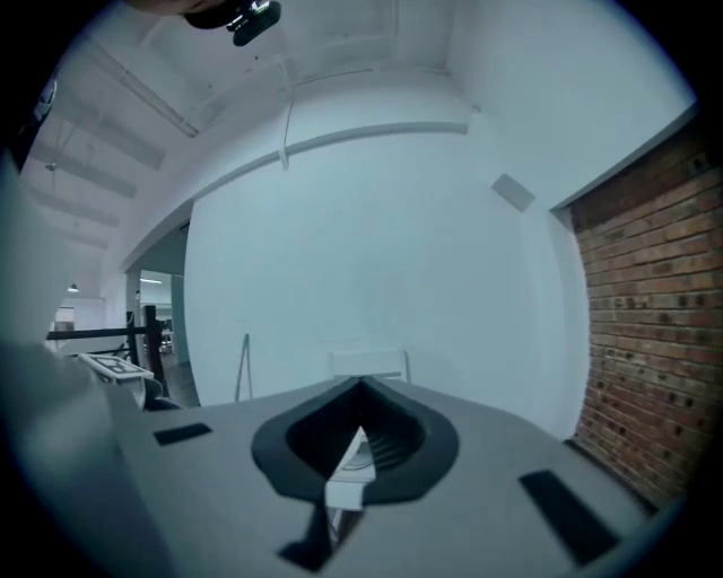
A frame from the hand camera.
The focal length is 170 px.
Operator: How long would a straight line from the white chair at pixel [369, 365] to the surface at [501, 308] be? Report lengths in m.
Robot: 0.696
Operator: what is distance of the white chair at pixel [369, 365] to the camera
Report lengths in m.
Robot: 0.754
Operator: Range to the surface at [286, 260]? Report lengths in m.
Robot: 0.870
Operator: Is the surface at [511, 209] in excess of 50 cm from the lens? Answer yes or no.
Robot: Yes.
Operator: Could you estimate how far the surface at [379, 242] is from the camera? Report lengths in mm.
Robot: 811
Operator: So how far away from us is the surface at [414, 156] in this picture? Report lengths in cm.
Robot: 82.6
